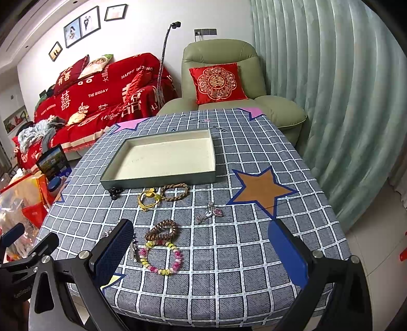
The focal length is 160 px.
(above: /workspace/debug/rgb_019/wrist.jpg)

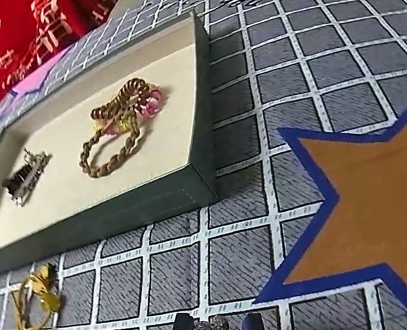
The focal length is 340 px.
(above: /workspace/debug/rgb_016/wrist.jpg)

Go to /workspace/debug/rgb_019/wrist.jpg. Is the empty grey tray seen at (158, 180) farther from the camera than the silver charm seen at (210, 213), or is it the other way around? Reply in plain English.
The empty grey tray is further.

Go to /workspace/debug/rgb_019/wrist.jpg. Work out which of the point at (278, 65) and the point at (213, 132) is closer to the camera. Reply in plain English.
Pretty sure it's the point at (213, 132).

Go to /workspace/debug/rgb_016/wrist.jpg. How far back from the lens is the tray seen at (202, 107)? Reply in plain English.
Approximately 21.8 cm.

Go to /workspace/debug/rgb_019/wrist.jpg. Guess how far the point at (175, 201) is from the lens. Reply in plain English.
Around 32.1 cm.

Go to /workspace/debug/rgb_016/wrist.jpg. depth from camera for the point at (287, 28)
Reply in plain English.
About 27.9 cm.

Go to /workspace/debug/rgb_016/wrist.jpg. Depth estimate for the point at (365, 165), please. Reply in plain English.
Looks like 16.4 cm.

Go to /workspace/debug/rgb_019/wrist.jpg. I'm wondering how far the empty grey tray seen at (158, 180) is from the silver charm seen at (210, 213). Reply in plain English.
That's roughly 13.8 cm.

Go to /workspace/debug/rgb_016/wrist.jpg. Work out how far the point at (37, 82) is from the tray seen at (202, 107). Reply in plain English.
~49.1 cm

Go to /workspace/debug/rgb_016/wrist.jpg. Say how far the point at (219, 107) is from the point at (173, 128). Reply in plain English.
About 3.7 cm.

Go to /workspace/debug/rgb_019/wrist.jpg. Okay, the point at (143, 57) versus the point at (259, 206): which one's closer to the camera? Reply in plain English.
That's the point at (259, 206).

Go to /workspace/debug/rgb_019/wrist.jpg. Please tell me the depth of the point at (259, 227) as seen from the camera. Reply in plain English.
It's 25.8 cm away.

